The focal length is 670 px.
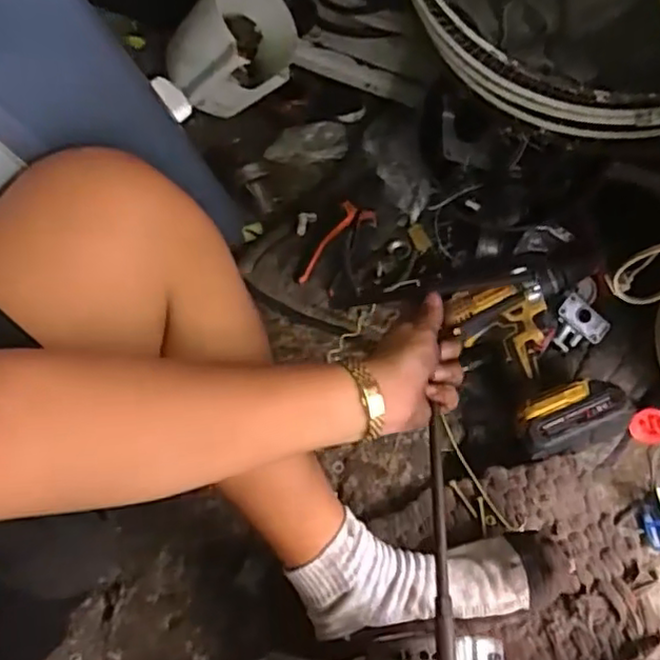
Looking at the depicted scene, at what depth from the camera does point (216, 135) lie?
38.23 inches

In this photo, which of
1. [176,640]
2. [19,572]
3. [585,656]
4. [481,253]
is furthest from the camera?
[481,253]

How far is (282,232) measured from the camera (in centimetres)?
86.6

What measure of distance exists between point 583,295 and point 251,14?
0.572m

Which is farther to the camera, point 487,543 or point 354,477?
point 354,477

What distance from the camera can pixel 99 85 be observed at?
17.98 inches

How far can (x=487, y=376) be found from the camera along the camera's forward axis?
733mm

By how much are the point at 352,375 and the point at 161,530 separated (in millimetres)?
365

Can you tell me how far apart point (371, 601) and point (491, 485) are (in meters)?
0.187

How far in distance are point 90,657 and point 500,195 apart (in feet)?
2.081

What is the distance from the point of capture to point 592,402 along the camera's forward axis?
644 millimetres

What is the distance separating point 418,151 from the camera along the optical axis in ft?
2.853

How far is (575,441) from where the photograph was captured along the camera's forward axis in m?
0.652

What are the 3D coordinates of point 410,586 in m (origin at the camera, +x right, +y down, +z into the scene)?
(0.071, 0.228, 0.581)

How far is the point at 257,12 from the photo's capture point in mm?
924

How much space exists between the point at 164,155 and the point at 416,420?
0.900 ft

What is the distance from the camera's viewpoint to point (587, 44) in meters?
0.585

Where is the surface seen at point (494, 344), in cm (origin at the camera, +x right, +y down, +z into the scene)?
(18.6, 1.7, 74.3)

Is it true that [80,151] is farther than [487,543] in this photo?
No

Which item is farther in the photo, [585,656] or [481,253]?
[481,253]

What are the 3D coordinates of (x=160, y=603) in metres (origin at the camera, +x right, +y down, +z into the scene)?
(-0.166, 0.272, 0.676)

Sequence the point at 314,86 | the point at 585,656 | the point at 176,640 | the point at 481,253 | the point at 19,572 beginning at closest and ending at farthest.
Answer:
the point at 19,572, the point at 585,656, the point at 176,640, the point at 481,253, the point at 314,86

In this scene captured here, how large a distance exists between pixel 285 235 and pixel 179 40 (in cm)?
28.3
